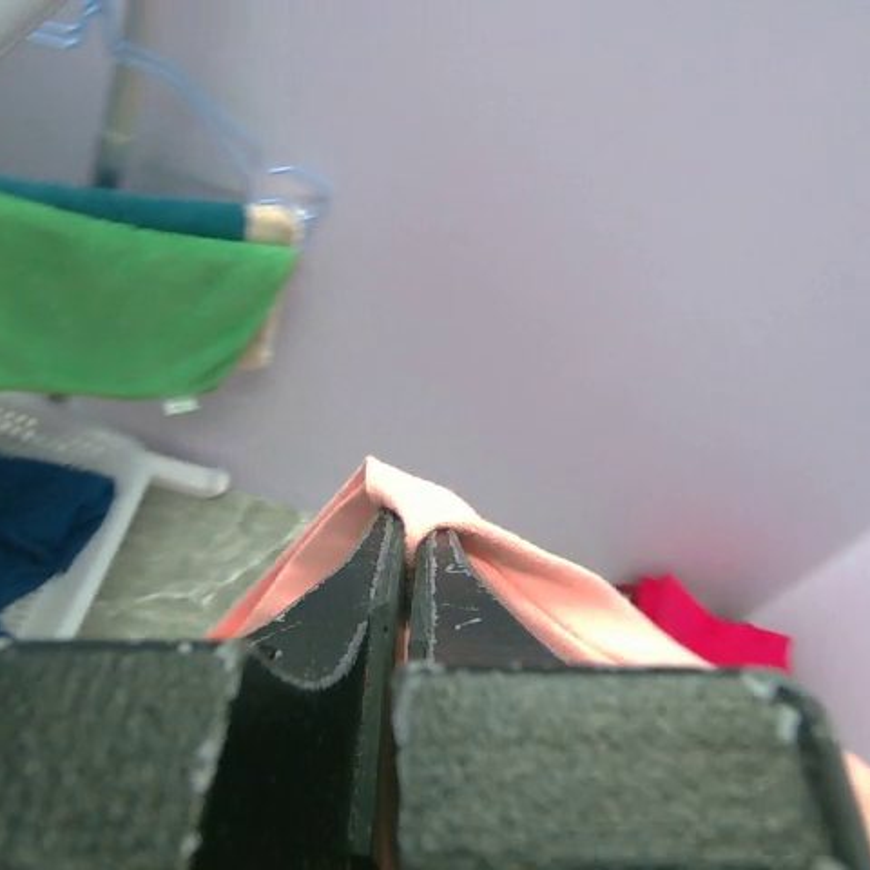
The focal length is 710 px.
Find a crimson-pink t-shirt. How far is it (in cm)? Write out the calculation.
Position in the image: (705, 626)
Opposite edges: (626, 584), (787, 670)
Size in the image = √((787 - 626)² + (670 - 584)²) = 183 px
Physical size ≈ 23.8 cm
Distance from the camera = focal length × physical size / size in the image = 710 × 23.8 / 183 = 92.3 cm
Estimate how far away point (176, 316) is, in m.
0.57
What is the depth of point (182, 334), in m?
0.59
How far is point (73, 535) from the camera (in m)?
0.65
